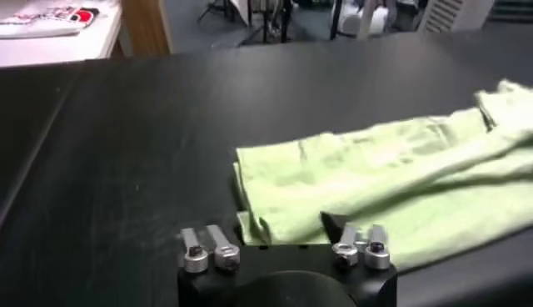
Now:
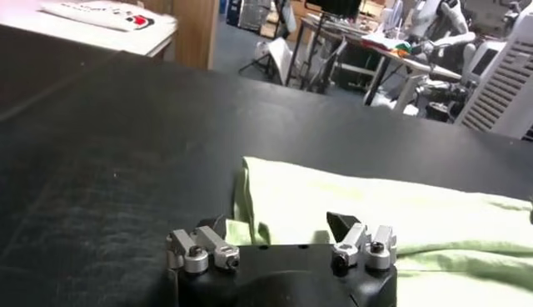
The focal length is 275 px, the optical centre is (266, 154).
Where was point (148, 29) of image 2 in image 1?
[96, 22]
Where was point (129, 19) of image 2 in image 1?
[74, 18]
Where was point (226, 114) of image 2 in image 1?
[205, 98]
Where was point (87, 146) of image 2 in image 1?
[103, 171]
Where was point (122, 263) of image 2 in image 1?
[172, 252]
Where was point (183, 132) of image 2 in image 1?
[174, 130]
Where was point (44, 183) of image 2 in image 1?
[88, 213]
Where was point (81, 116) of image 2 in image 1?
[84, 145]
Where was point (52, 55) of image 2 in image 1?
[25, 90]
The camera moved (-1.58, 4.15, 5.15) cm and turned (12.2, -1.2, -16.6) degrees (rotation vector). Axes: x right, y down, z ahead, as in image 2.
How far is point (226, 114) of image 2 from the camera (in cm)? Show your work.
Same point in image 1: (205, 98)
Lens distortion: small
Corrected for the turn = (205, 98) rotated by (-12.2, 1.2, 16.6) degrees = (222, 143)
Disparity in y = 143 - 114 = 29 px
Pixels from centre = 143 - 154 = -11 px
Depth = (focal length * move down - pixels from centre * move ahead) / disparity = (275 * 4.15 - (-11) * 5.15) / 29 = (1141.25 - (-56.65)) / 29 = 1197.9 / 29 = 41.3 cm
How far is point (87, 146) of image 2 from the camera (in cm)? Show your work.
Same point in image 1: (103, 171)
Lens distortion: small
Corrected for the turn = (103, 171) rotated by (-12.2, 1.2, 16.6) degrees = (101, 182)
Disparity in y = 182 - 146 = 36 px
Pixels from centre = 182 - 154 = 28 px
Depth = (focal length * move down - pixels from centre * move ahead) / disparity = (275 * 4.15 - 28 * 5.15) / 36 = (1141.25 - 144.2) / 36 = 997.05 / 36 = 27.7 cm
